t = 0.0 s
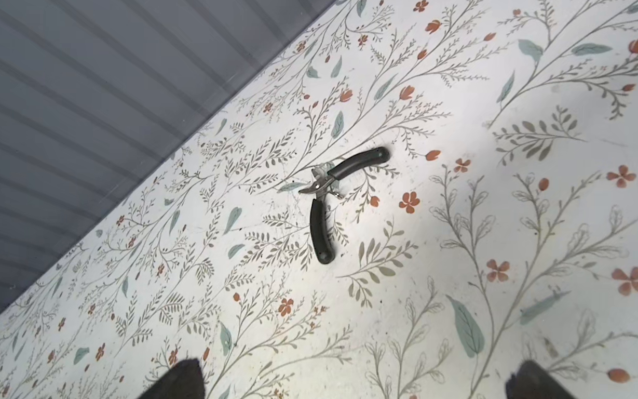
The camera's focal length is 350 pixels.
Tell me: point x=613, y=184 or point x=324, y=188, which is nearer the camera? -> point x=613, y=184
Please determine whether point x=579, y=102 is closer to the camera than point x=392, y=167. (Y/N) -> Y.
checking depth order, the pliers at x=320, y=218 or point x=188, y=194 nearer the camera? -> pliers at x=320, y=218
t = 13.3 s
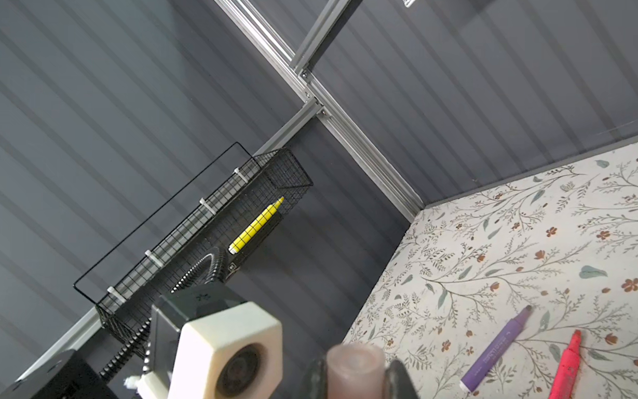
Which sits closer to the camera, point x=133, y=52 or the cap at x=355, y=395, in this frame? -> cap at x=355, y=395
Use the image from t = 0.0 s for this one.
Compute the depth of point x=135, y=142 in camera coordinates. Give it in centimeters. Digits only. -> 58.9
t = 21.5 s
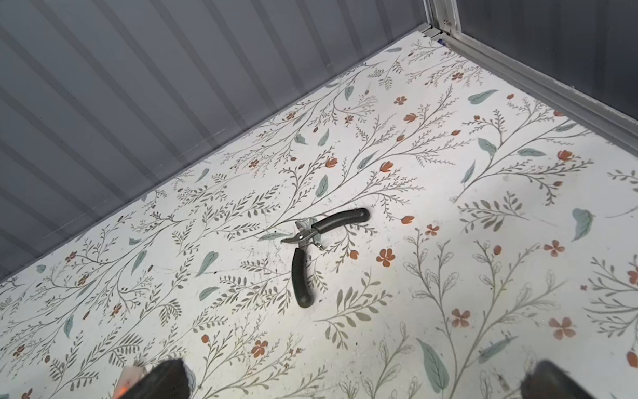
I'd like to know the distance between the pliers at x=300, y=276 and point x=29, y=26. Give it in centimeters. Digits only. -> 44.4
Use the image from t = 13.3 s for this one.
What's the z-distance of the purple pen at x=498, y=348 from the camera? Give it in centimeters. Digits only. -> 39.9
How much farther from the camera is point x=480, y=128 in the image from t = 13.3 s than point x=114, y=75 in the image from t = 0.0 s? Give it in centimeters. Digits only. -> 14.4
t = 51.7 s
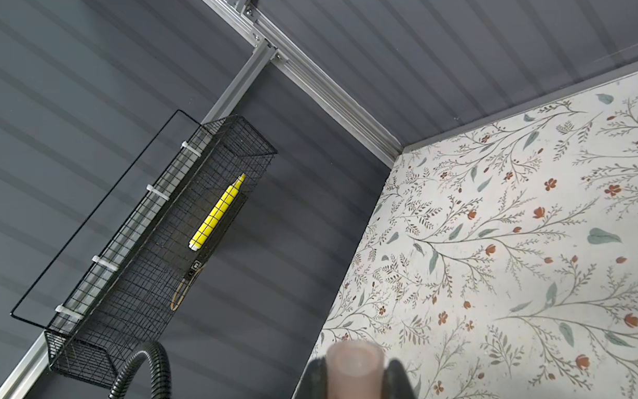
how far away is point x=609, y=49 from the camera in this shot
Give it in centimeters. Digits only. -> 42.5
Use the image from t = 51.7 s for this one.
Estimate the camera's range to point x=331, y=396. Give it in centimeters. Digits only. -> 9.1
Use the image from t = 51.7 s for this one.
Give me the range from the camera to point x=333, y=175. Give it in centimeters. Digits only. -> 79.9
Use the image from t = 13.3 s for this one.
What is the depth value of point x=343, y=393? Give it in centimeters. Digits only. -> 8.1
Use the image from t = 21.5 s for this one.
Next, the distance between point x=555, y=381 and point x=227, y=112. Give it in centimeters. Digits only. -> 56.2
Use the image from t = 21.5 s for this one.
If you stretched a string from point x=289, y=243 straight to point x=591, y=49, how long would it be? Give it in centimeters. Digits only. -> 35.5
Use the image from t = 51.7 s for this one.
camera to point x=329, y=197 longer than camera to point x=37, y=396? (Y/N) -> Y.
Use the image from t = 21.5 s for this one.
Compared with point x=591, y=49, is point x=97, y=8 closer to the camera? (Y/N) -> N.
